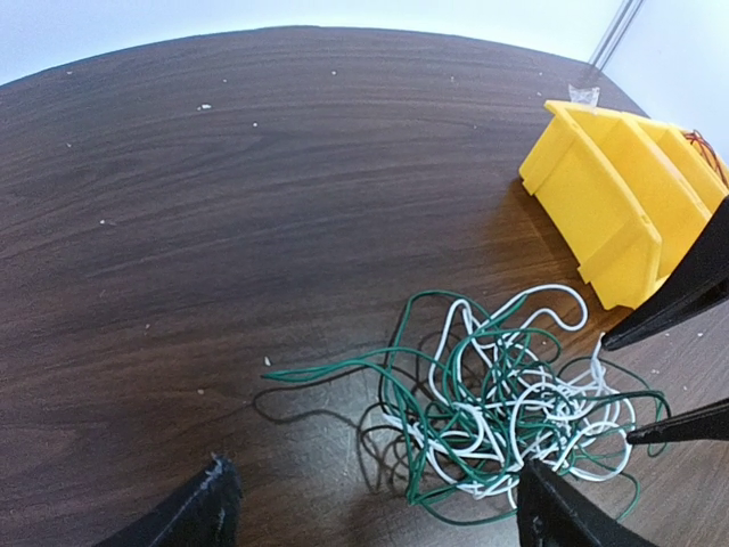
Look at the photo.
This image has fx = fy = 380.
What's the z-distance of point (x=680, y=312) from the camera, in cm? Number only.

11

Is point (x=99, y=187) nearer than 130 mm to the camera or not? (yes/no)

no

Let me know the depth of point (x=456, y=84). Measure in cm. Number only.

39

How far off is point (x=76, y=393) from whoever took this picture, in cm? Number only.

16

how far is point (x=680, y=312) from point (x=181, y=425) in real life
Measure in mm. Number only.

225

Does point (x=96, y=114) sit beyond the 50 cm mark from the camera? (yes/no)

no

